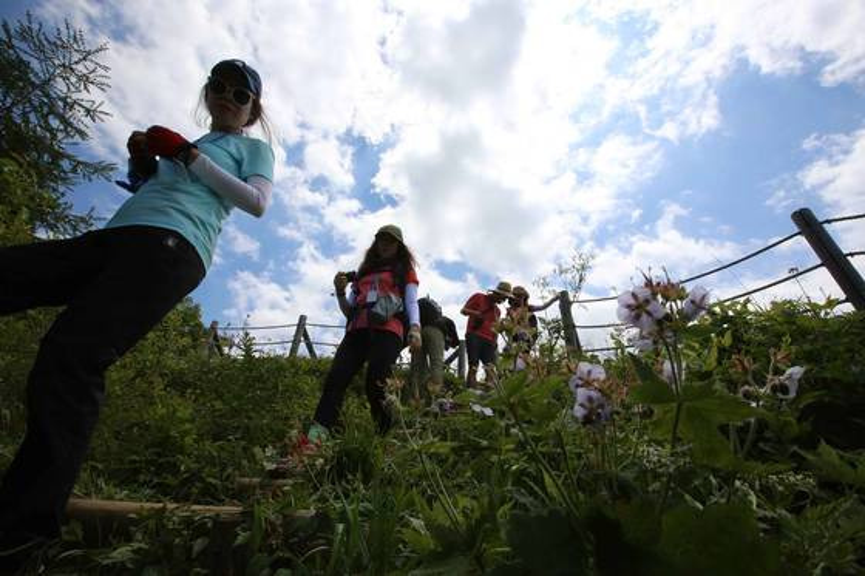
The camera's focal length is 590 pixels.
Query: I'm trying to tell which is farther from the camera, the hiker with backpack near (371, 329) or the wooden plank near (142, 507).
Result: the hiker with backpack
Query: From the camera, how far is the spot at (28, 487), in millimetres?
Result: 1722 mm
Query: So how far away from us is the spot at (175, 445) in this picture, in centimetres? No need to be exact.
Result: 325 cm
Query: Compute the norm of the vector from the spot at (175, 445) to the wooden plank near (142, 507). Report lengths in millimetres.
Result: 1303 mm
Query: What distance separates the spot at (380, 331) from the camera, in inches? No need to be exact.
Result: 144 in
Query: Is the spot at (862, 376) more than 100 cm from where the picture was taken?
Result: yes
